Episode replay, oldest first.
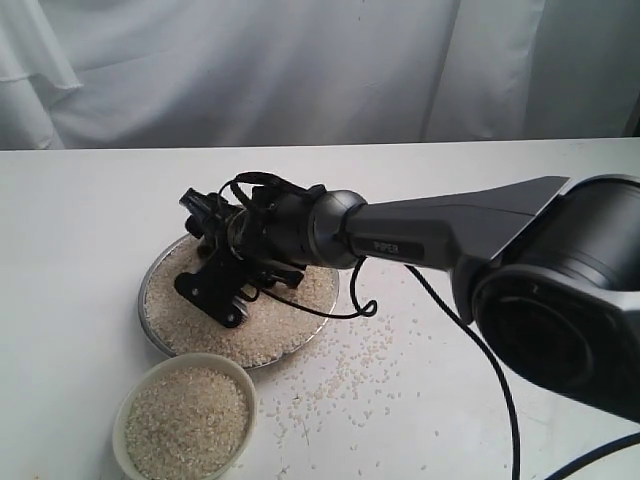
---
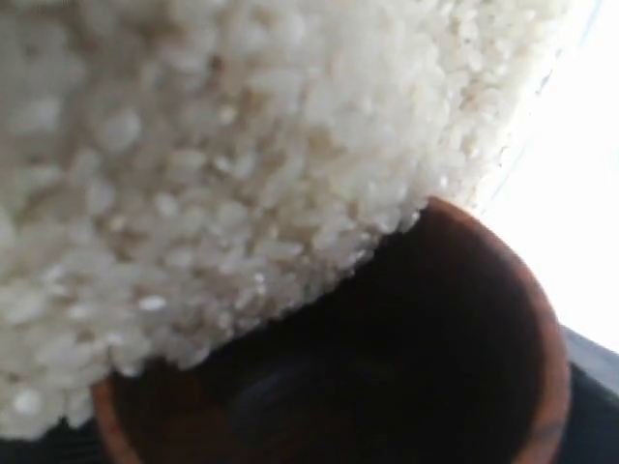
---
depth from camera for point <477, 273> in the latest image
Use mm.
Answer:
94
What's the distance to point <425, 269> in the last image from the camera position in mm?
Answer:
104
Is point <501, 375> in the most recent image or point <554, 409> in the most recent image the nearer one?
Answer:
point <554, 409> in the most recent image
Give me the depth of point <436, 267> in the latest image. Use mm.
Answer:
102
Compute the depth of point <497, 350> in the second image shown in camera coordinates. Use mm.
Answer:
91
